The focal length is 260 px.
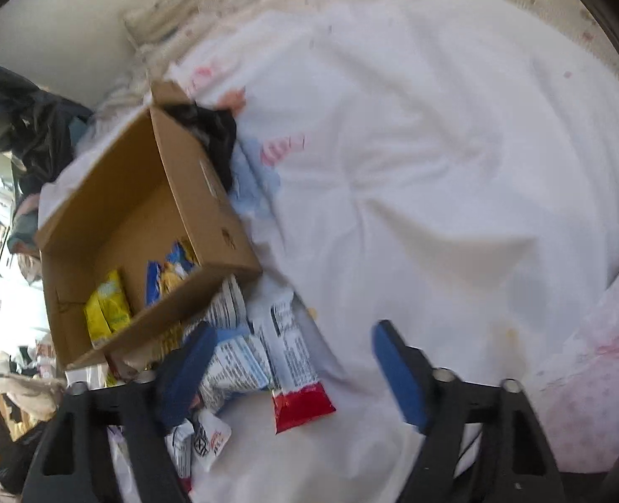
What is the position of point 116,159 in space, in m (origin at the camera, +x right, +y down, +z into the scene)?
(-0.203, -0.100, 0.206)

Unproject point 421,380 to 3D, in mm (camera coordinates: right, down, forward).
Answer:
(35, 40, 68)

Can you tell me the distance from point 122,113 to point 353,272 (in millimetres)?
942

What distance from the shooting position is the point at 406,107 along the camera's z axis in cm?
19.5

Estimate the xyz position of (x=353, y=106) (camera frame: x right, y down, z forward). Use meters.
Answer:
(0.046, -0.144, 0.226)

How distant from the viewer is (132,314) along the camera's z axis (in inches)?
10.57

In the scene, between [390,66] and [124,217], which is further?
[124,217]

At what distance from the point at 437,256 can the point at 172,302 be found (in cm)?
18.9

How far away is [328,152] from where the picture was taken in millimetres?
228

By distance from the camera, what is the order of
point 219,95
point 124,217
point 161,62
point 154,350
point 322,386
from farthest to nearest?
1. point 161,62
2. point 219,95
3. point 124,217
4. point 154,350
5. point 322,386

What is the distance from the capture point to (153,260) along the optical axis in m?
0.273

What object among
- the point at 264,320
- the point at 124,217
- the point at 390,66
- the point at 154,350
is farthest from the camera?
the point at 124,217

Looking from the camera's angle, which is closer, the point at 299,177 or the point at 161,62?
the point at 299,177

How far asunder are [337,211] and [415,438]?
0.601 ft

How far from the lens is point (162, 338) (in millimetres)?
231

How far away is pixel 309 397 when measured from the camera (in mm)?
154

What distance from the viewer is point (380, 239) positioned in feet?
0.605

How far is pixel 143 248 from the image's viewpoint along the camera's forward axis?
0.921 feet

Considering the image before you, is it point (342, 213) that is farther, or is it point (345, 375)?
point (342, 213)

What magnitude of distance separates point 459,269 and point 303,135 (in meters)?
0.191

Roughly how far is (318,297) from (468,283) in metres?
0.110

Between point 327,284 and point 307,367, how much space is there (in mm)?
63

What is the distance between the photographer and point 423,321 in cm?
15.6
